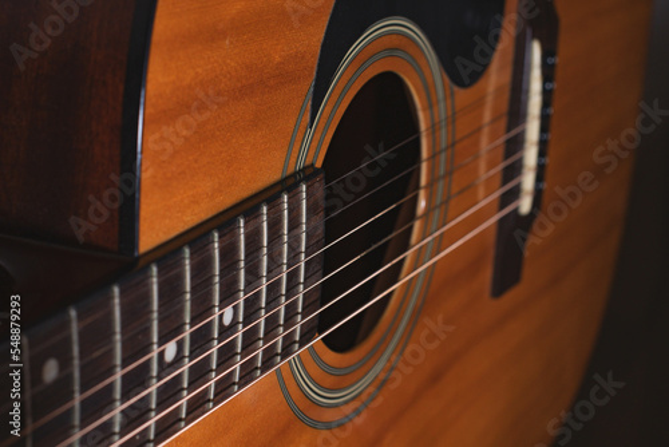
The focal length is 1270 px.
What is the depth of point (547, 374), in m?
0.59
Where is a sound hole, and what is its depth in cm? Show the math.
Pixel: (361, 198)
Endpoints: (343, 351), (388, 72)
Apparent size = √((388 − 343)² + (351 − 72)²) = 283 px
Physical size ≈ 9.8 cm
Depth = focal length × physical size / apparent size = 1270 × 9.8 / 283 = 44.0 cm
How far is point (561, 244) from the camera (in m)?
0.58
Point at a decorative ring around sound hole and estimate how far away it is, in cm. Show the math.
Pixel: (381, 351)
Endpoints: (341, 423), (410, 22)
Apparent size = √((410 − 341)² + (423 − 22)²) = 407 px
Physical size ≈ 14.1 cm
Depth = focal length × physical size / apparent size = 1270 × 14.1 / 407 = 44.0 cm
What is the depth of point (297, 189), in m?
0.38
